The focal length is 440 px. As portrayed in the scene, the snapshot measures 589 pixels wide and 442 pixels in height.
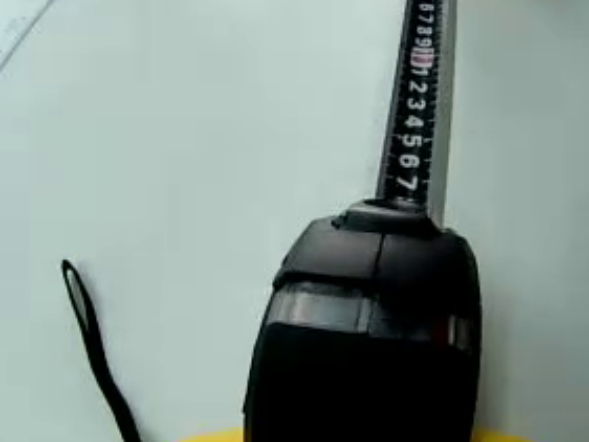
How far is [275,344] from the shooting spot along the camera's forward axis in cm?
7.9

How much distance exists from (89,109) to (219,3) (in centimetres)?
10.9

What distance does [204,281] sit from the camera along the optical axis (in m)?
0.183

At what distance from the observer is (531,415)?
132 mm

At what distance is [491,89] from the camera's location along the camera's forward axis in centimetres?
19.5

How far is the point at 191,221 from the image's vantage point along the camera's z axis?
0.198 m

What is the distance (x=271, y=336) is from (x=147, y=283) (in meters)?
0.125

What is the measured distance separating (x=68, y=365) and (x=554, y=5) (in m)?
0.330

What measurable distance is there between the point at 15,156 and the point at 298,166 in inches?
7.80

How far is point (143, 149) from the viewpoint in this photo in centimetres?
22.4

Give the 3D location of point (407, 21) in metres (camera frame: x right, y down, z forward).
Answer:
(0.059, -0.110, 0.223)

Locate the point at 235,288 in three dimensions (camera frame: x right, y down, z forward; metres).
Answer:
(-0.024, 0.027, 0.179)

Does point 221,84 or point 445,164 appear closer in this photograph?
point 445,164

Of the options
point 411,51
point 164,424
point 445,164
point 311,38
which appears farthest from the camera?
point 311,38

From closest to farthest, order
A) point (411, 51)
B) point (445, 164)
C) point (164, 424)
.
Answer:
point (164, 424)
point (445, 164)
point (411, 51)

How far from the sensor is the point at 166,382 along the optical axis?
0.552 feet

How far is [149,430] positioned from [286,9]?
0.779 ft

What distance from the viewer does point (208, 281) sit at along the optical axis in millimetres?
183

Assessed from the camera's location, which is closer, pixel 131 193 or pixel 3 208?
pixel 131 193

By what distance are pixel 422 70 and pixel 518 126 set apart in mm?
56

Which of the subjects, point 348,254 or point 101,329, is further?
point 101,329

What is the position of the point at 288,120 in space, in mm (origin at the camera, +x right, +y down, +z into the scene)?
(-4, -48, 211)

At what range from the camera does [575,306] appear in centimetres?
14.4
